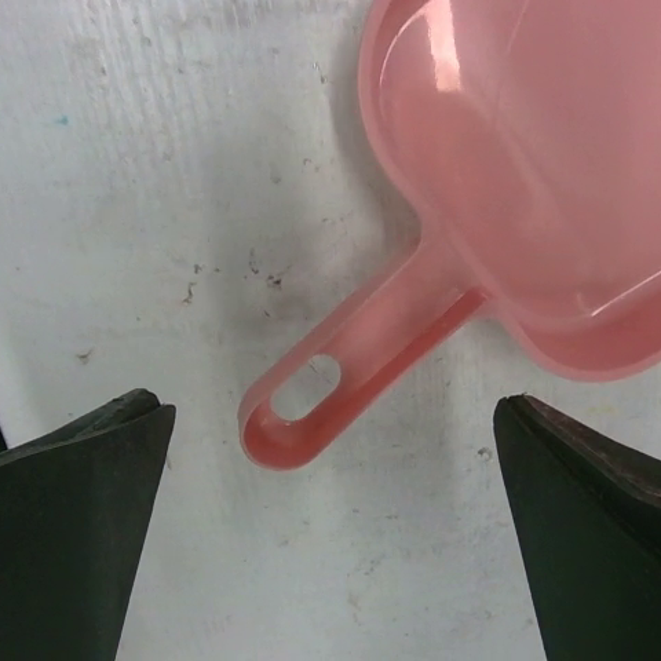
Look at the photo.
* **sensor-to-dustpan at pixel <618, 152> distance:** 0.19 m
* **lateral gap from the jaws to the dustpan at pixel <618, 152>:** 0.09 m right
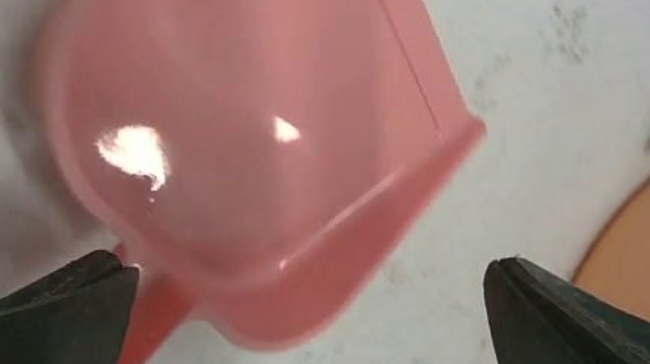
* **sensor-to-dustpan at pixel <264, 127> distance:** 0.20 m
